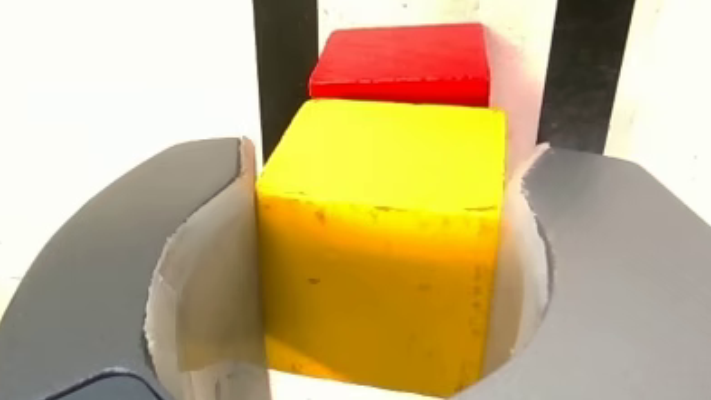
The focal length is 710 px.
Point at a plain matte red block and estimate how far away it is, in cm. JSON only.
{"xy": [433, 62], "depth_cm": 16.3}
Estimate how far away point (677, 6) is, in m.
0.173
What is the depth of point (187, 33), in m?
0.205
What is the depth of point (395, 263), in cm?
10.8
